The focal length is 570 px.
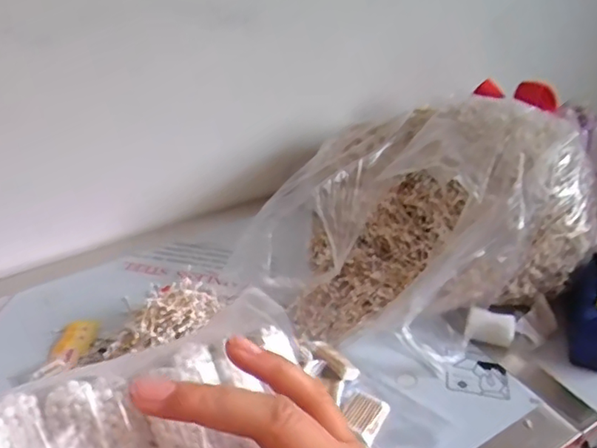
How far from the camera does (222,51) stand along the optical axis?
4.128 feet

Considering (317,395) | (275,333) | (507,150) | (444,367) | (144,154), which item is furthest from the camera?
(144,154)

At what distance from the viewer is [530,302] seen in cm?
103.0

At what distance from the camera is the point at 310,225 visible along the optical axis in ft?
3.85

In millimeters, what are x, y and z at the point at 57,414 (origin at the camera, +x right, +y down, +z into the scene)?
(-87, 69, 203)

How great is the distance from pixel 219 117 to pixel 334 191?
0.35 metres

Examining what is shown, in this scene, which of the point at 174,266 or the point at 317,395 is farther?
the point at 174,266

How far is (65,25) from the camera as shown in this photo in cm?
114.0

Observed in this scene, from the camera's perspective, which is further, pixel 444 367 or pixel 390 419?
pixel 444 367

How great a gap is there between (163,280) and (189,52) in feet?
1.62

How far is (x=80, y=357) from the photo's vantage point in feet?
2.98

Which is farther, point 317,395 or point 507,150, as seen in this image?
point 507,150

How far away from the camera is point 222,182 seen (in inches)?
49.82

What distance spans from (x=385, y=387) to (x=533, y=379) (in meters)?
0.26

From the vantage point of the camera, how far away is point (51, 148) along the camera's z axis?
46.05 inches

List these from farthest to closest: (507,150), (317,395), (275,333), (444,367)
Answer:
(507,150)
(444,367)
(275,333)
(317,395)

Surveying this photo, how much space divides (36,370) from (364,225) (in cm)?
63.4

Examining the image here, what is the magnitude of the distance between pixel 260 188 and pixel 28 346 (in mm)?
569

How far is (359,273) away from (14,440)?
91.1cm

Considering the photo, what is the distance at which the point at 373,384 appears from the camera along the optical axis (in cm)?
87.8

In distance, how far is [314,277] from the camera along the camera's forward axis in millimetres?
1079

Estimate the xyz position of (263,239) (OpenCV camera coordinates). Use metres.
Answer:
(-0.063, 0.029, 1.035)

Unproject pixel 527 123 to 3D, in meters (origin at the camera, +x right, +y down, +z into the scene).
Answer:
(0.416, -0.182, 1.065)
